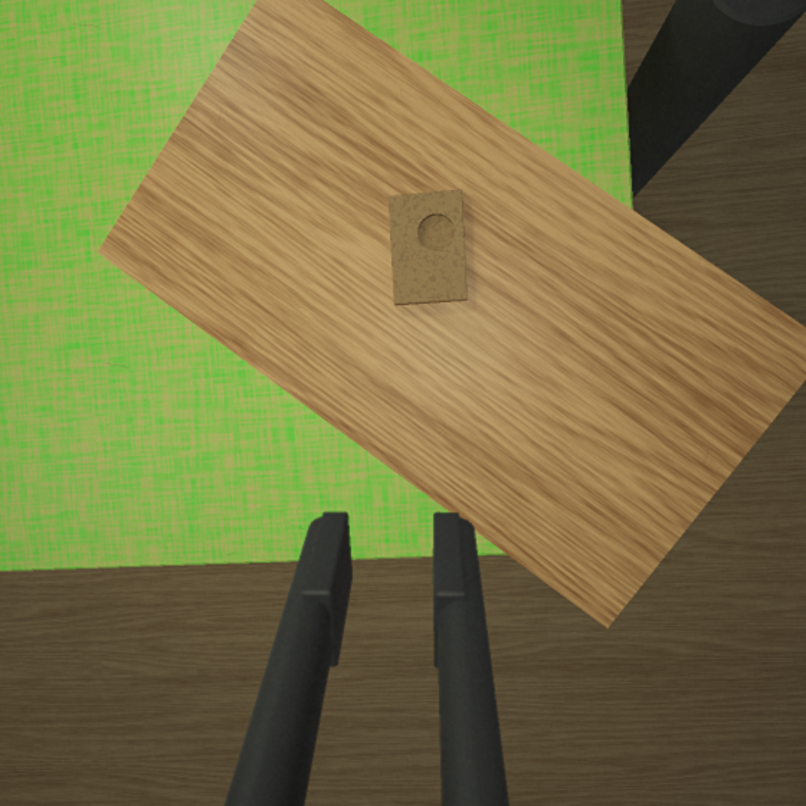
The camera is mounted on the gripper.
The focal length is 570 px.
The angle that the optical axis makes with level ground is 83 deg.
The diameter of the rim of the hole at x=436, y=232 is 3 cm.
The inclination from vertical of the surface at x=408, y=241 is 90 deg.
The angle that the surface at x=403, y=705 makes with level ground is 0 deg.
